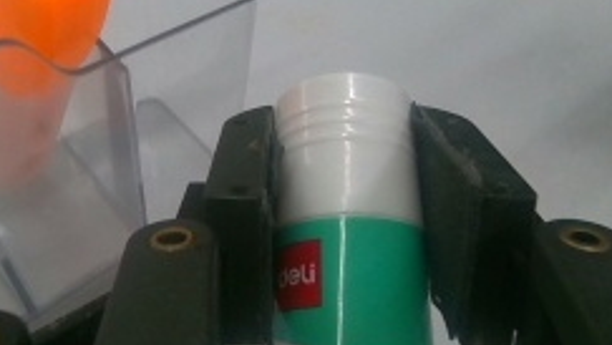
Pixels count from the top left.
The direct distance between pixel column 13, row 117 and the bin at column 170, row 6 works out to 7 cm.
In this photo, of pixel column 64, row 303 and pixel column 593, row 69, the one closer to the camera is pixel column 64, row 303.
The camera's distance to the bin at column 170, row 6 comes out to 17 cm.
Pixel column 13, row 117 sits 11 cm from the camera.
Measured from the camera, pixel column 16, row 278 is 15 cm away.
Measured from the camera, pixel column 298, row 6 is 29 cm away.
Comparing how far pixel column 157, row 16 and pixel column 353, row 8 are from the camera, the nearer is pixel column 157, row 16.
